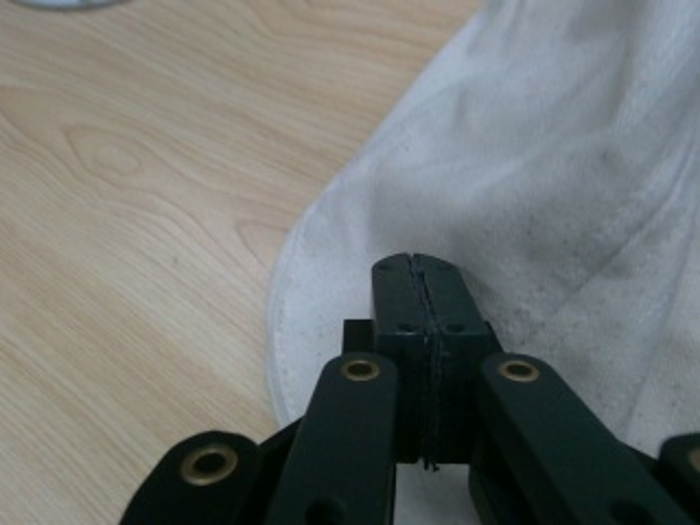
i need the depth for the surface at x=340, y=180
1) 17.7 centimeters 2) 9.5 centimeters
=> 1)
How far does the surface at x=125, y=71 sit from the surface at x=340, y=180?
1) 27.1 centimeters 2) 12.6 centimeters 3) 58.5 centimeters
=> 2)
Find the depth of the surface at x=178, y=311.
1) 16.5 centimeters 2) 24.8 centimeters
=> 1)
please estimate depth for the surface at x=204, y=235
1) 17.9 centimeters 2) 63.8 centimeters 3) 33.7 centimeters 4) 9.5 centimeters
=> 1)
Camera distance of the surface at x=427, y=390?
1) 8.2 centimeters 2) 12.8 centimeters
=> 1)
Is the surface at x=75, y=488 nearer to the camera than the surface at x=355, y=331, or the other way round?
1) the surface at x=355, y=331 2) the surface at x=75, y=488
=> 1)
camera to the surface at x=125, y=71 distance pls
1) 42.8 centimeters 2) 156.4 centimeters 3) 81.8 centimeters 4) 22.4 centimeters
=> 4)
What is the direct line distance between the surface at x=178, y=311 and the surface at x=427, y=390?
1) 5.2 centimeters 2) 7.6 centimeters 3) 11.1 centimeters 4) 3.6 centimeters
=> 3)
